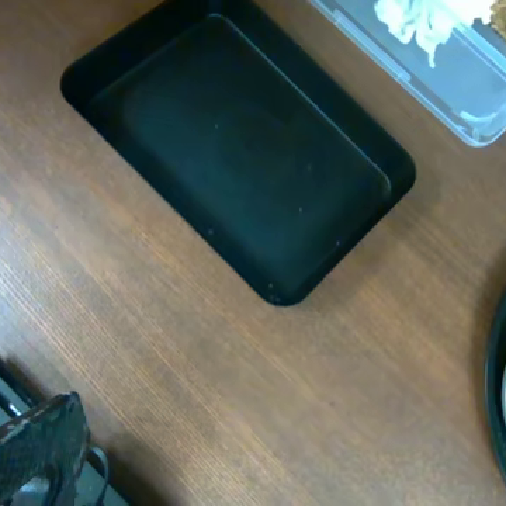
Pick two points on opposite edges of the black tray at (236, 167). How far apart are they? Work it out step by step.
Actual span ≈ 19.0 cm
Opposite edges: (167, 201), (310, 58)
Apparent span = √((310 − 167)² + (201 − 58)²) = 202 px
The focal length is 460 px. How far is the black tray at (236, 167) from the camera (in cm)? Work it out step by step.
Depth = focal length × actual span ÷ apparent span = 460 × 19.0 ÷ 202 = 43.3 cm
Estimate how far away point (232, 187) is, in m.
0.412
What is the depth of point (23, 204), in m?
0.375
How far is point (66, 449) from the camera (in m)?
0.088
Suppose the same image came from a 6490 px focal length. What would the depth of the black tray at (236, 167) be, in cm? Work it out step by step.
Depth = focal length × actual span ÷ apparent span = 6490 × 19.0 ÷ 202 = 610.4 cm
